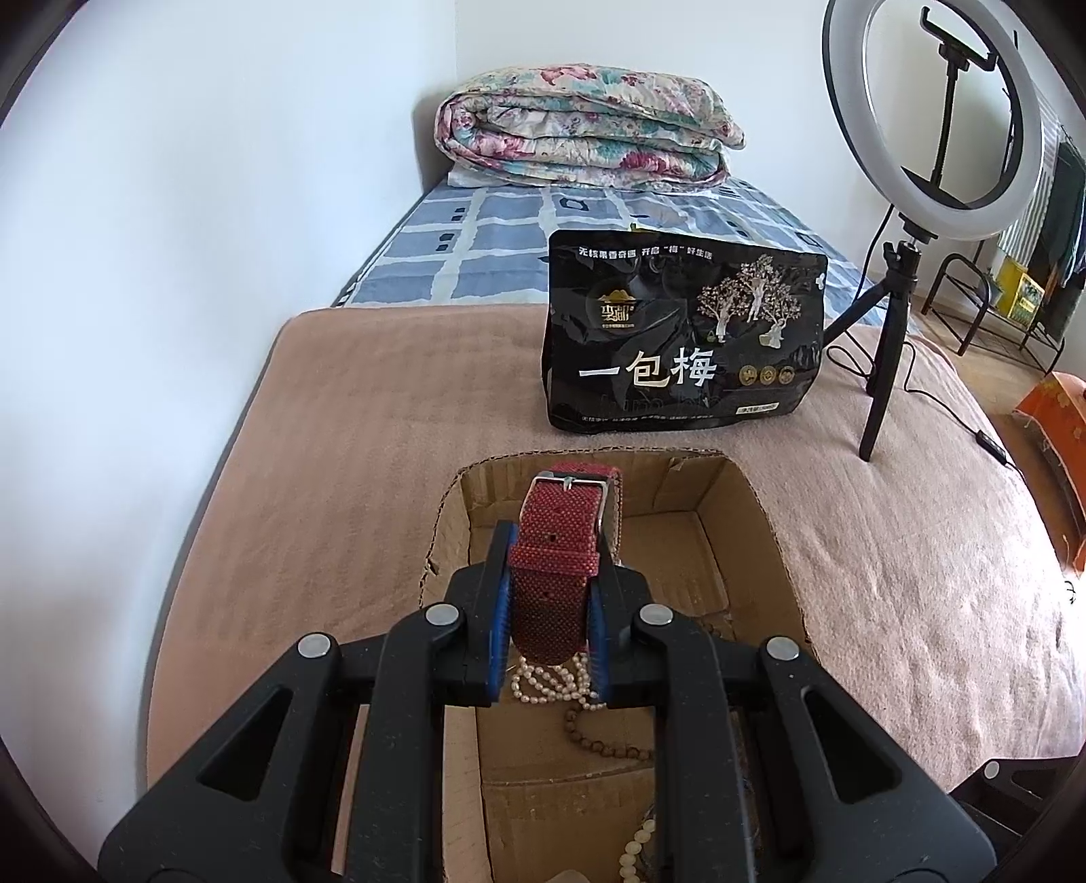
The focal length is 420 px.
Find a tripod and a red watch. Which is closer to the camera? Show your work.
Tripod: pixel (891, 286), depth ≈ 26.4 cm
Red watch: pixel (571, 507), depth ≈ 9.9 cm
Comparison: 9.9 < 26.4
Answer: red watch
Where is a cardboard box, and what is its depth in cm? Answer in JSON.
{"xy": [544, 780], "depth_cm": 15.8}
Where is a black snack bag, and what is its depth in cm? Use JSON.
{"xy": [665, 329], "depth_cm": 29.0}
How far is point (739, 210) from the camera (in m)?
0.89
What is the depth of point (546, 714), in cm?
18.4
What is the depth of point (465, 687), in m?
0.06
